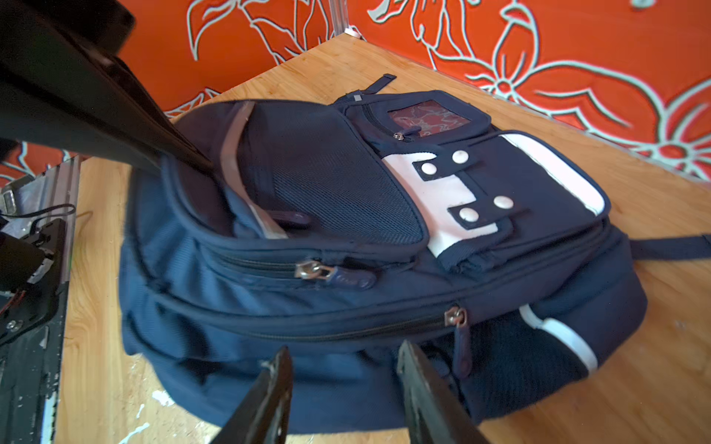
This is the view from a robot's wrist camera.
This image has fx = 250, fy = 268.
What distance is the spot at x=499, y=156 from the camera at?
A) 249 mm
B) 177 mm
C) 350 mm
A
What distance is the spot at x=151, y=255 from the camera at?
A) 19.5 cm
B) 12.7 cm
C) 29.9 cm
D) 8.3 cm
B
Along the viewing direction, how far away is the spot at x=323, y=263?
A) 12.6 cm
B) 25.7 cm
A
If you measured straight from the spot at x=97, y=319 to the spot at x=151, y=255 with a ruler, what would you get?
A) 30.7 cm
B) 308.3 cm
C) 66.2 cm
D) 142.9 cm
A
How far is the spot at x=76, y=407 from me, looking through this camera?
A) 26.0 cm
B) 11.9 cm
A
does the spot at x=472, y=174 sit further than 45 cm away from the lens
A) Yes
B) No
B
